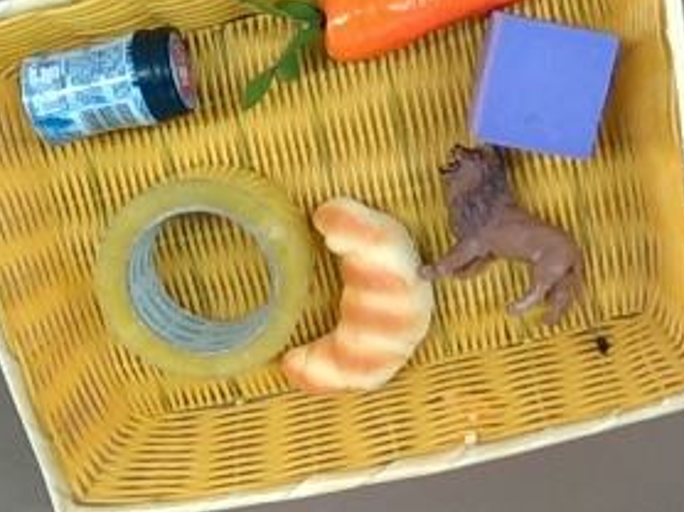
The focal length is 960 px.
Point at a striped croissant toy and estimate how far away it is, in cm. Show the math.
Location: (385, 313)
Opposite edges: (345, 390), (383, 214)
Size in the image = sqrt((383 - 345)^2 + (390 - 214)^2) = 180 px
Actual size ≈ 10.3 cm
Distance from the camera = focal length * actual size / size in the image = 960 * 10.3 / 180 = 54.9 cm
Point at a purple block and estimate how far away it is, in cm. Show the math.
Location: (542, 84)
Opposite edges: (529, 149), (556, 24)
Size in the image = sqrt((556 - 529)^2 + (149 - 24)^2) = 128 px
Actual size ≈ 6.2 cm
Distance from the camera = focal length * actual size / size in the image = 960 * 6.2 / 128 = 46.5 cm
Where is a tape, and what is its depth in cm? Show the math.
Location: (156, 326)
Opposite edges: (99, 301), (308, 253)
Size in the image = sqrt((308 - 99)^2 + (301 - 253)^2) = 214 px
Actual size ≈ 11.5 cm
Distance from the camera = focal length * actual size / size in the image = 960 * 11.5 / 214 = 51.6 cm
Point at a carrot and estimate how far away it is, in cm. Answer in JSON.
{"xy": [372, 13], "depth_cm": 48.3}
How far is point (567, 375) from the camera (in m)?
0.535
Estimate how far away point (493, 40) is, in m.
0.465
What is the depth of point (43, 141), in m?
0.539
